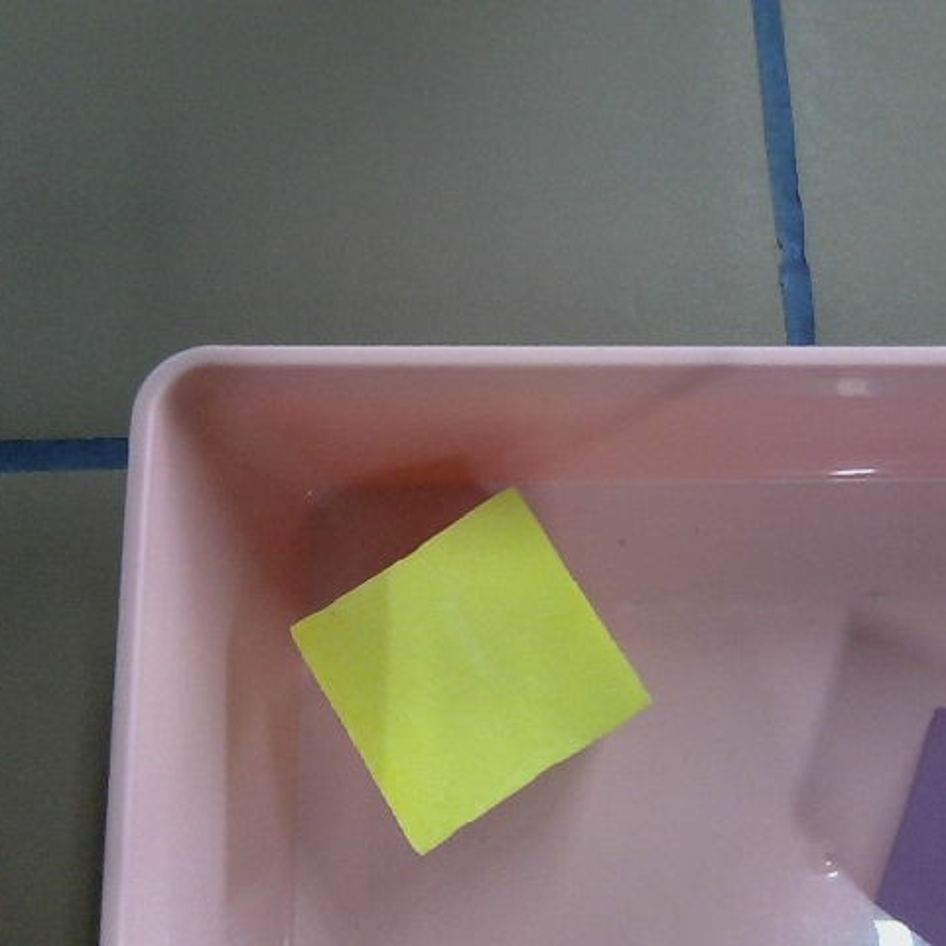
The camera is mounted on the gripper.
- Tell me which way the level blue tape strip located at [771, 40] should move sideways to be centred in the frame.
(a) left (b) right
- (a) left
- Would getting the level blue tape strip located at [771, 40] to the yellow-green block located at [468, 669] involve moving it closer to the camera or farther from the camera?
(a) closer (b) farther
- (a) closer
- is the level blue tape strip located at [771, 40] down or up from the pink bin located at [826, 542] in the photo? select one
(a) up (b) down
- (a) up
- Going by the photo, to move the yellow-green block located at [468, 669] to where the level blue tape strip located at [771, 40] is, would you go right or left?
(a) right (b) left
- (a) right
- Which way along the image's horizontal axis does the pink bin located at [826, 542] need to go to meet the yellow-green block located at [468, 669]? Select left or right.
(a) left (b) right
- (a) left
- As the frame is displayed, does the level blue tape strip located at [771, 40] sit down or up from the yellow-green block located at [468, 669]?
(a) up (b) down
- (a) up
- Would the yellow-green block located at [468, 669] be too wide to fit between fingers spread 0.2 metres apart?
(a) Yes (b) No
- (b) No
